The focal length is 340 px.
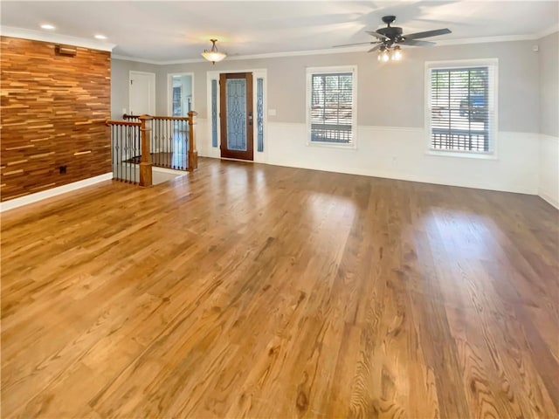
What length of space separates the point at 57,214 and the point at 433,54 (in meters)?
6.64

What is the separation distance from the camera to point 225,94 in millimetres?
8656

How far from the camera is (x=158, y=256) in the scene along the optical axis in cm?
332

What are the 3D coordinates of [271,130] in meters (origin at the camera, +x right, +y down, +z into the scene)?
(-0.20, -1.87, 8.14)

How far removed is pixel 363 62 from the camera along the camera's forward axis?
682 cm

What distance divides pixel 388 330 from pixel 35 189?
5.48 metres

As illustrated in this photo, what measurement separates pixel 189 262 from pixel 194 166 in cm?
446

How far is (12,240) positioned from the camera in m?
3.71

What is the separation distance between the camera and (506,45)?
225 inches

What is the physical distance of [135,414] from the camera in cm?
160

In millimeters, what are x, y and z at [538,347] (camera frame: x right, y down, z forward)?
(1553, 830, 2066)

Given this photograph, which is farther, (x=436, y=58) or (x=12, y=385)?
(x=436, y=58)

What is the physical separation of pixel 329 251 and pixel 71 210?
3.65 metres

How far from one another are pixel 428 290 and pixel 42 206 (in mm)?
5198

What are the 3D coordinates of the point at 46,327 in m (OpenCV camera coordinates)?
(-1.51, 0.77, 2.24)

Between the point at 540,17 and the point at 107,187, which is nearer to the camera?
the point at 540,17

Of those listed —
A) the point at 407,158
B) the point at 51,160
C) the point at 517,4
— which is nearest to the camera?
the point at 517,4

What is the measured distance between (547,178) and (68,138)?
782cm

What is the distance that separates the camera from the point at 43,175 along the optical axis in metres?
5.37

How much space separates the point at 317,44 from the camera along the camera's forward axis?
21.3ft

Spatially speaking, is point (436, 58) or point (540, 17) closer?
point (540, 17)

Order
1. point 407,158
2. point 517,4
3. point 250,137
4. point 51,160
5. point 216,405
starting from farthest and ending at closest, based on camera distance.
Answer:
point 250,137 → point 407,158 → point 51,160 → point 517,4 → point 216,405

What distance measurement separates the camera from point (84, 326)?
2250 mm
